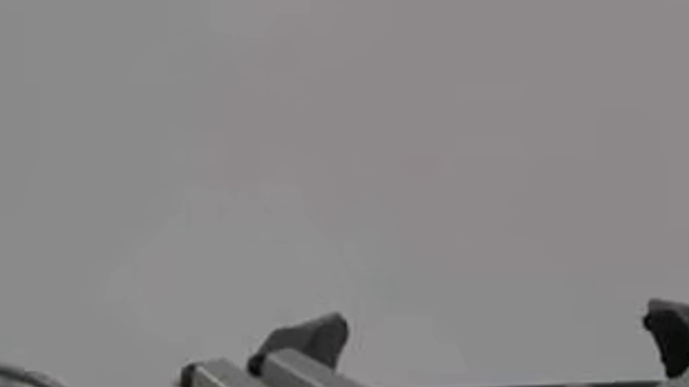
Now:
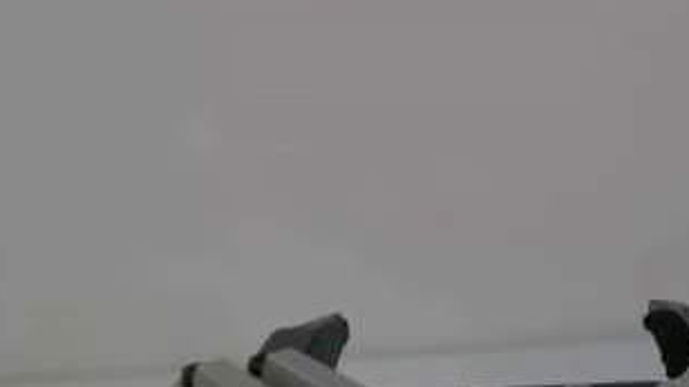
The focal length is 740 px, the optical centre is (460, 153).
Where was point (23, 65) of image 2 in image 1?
[247, 244]
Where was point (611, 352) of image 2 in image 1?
out of view
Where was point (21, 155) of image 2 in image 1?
[232, 332]
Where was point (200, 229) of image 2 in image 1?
out of view
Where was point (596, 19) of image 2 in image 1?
out of view
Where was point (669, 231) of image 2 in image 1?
out of view
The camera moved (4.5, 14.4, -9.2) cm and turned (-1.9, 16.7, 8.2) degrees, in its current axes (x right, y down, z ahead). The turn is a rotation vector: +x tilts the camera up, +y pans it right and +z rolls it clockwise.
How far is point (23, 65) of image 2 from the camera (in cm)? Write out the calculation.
Same point in image 1: (247, 244)
Lens distortion: small
Without the rotation = (247, 244) rotated by (1.9, -16.7, -8.2) degrees = (3, 280)
Disparity in y = 280 - 65 = 215 px
Pixels from centre = 280 - 153 = 127 px
Depth = (focal length × move down - pixels from centre × move ahead) / disparity = (740 × 14.4 - 127 × (-9.2)) / 215 = (10656 - (-1168.4)) / 215 = 11824.4 / 215 = 55.0 cm
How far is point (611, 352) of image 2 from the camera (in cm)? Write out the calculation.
Same point in image 1: out of view, so can't triangulate
Depth by eye ≈ 55.3 cm
